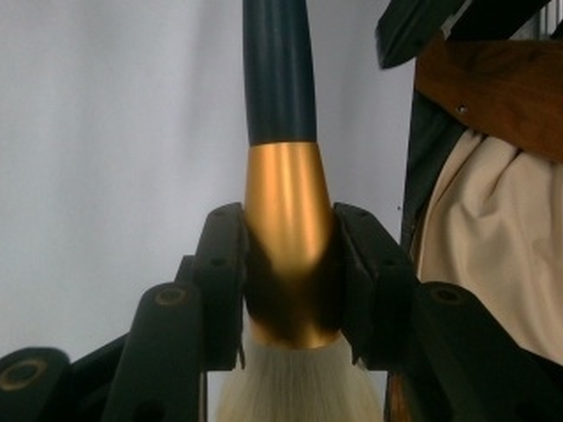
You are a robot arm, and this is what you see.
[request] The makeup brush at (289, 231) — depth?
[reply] 7.5 cm
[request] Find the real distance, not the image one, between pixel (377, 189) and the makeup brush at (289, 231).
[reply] 14.5 cm
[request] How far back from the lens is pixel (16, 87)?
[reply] 16.6 cm
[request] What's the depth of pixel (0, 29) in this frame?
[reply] 16.6 cm
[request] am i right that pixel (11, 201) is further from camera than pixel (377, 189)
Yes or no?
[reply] no
